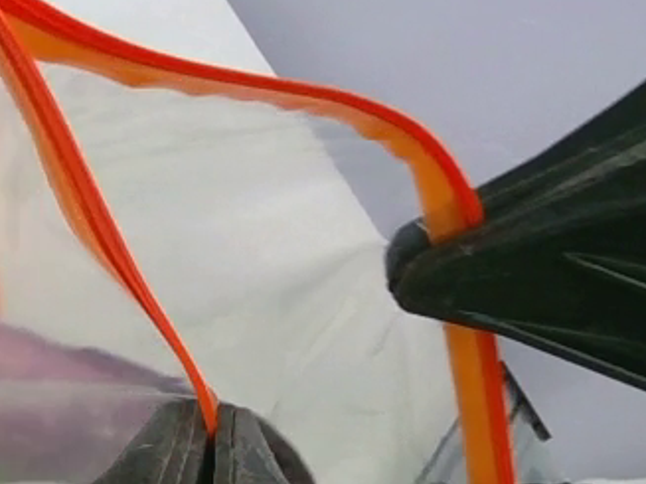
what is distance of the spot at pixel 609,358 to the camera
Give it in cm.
20.9 centimetres
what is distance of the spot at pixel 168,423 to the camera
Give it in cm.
12.5 centimetres
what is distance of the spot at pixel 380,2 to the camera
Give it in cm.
80.4 centimetres
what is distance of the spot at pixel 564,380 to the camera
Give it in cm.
88.1 centimetres
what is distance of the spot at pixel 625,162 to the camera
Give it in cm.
19.1 centimetres
